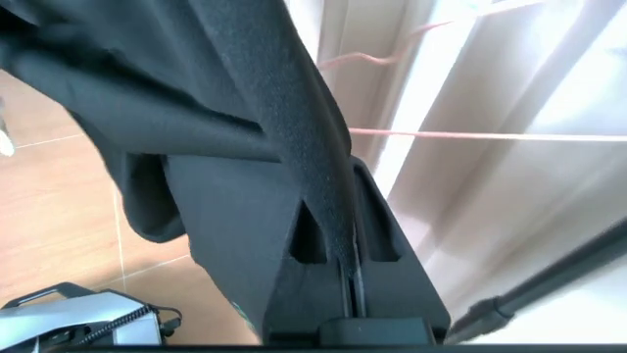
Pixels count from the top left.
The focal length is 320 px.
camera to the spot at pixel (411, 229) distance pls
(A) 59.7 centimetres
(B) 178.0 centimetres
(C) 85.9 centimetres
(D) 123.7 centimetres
C
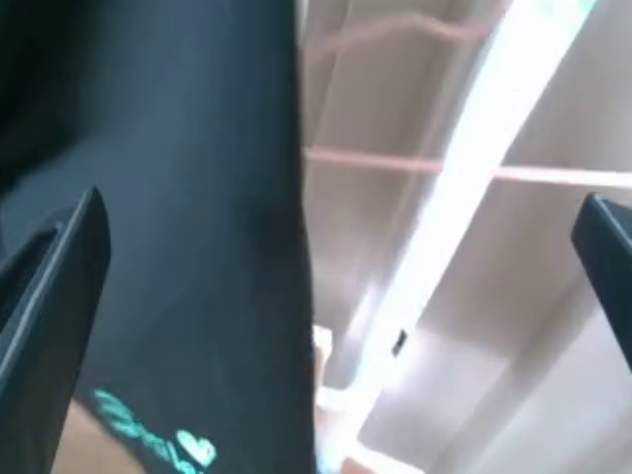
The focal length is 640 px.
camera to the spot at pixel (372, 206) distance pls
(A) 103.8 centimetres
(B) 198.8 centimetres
A
